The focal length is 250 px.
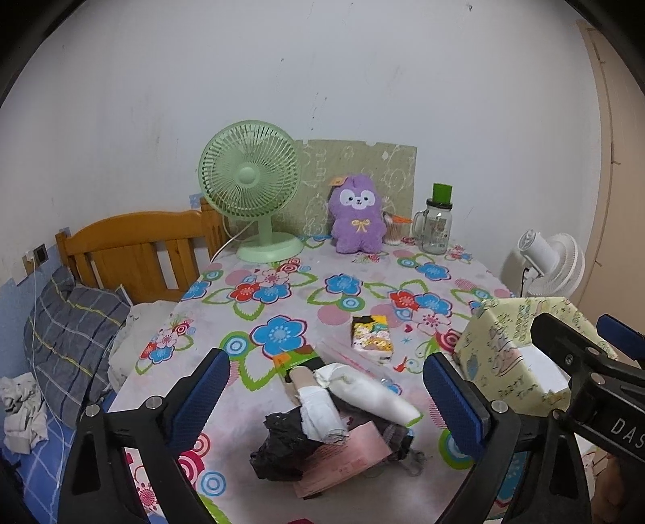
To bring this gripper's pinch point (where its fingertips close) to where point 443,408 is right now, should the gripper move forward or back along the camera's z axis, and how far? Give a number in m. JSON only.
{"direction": "back", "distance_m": 0.049}

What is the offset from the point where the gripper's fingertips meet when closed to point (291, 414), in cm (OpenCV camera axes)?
(-3.1, 8.7, 7.2)

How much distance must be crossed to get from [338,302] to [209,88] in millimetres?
696

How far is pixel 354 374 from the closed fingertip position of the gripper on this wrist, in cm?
9.1

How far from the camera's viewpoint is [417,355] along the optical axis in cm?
31.4

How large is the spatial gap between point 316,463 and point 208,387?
0.152 meters

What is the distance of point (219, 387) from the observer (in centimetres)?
9.4

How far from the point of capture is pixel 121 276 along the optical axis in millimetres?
734

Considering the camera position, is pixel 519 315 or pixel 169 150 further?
pixel 169 150

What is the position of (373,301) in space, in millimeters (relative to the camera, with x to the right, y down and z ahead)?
(85, 35, 431)

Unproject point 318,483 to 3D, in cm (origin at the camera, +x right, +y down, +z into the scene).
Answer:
(-0.6, 17.1, 16.0)

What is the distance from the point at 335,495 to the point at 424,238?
1.974ft

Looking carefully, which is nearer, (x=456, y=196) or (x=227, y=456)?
(x=227, y=456)

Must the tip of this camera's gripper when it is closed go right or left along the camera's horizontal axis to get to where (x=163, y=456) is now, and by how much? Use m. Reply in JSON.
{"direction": "left", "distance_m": 0.042}

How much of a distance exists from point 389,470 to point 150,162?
927 mm

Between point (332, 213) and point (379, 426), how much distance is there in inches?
20.88

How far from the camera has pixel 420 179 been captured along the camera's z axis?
0.654 m

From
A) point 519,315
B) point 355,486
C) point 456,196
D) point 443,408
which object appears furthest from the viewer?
point 456,196

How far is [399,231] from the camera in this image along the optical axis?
0.651 meters

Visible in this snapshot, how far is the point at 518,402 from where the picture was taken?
15.2 centimetres

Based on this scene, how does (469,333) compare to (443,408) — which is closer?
(443,408)

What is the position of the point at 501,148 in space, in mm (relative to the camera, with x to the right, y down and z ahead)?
(589, -446, 581)

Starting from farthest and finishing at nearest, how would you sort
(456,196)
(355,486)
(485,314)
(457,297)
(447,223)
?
(456,196) > (447,223) > (457,297) > (485,314) > (355,486)

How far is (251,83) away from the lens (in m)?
0.503

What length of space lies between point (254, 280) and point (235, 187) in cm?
19.3

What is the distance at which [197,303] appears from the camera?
0.418m

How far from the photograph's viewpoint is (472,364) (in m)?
0.251
